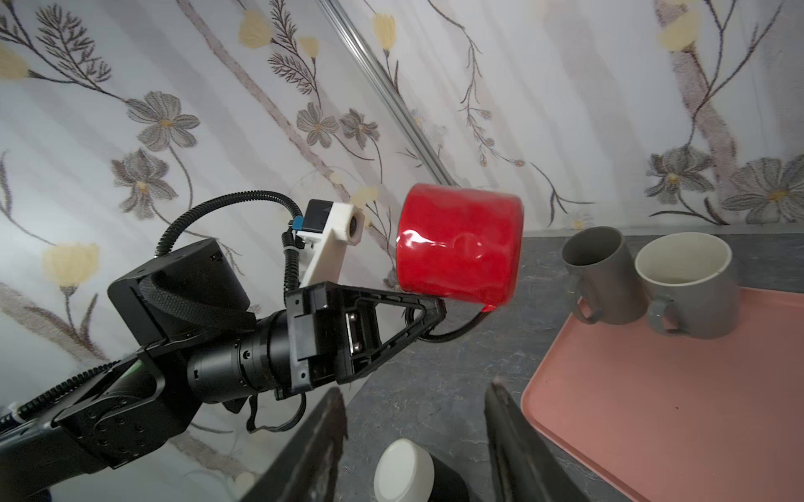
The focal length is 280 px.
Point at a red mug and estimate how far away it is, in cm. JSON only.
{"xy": [459, 237], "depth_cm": 19.2}
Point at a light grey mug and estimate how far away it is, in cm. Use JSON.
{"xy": [685, 269], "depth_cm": 34.1}
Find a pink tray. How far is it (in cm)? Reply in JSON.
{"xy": [679, 415], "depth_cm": 30.1}
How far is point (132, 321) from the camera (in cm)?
20.6
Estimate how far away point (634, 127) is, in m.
0.457
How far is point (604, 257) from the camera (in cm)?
42.6
